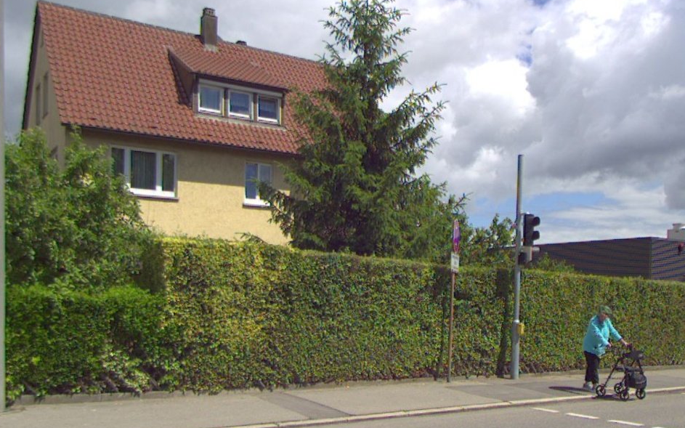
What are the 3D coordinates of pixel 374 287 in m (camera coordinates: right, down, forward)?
(0.55, 1.22, 12.26)

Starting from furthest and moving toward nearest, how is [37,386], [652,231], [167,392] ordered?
[652,231] → [167,392] → [37,386]

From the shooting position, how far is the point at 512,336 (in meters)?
13.7

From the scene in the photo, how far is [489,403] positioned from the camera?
10.4 meters

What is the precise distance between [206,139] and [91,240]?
13.8 meters

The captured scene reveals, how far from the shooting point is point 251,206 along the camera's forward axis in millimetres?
25305

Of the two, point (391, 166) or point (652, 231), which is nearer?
point (391, 166)

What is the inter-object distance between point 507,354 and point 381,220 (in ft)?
12.3

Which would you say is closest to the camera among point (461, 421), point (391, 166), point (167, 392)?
point (461, 421)

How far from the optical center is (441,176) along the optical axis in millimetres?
18449

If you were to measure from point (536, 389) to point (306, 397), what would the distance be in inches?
161

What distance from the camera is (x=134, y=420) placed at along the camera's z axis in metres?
8.22

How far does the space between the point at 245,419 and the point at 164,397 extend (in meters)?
1.68

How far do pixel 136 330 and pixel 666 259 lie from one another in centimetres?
2684

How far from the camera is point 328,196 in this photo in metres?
16.7

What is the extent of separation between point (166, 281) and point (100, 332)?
3.65 feet

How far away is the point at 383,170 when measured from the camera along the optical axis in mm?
15053

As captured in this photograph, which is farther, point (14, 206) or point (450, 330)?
point (450, 330)

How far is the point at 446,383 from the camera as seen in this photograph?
11915mm

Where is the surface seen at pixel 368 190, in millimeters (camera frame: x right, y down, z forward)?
(569, -467, 15542)

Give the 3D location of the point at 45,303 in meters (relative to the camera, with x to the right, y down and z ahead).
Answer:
(-3.86, 1.12, 9.38)

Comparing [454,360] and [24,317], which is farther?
[454,360]

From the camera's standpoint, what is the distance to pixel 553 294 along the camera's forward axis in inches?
581
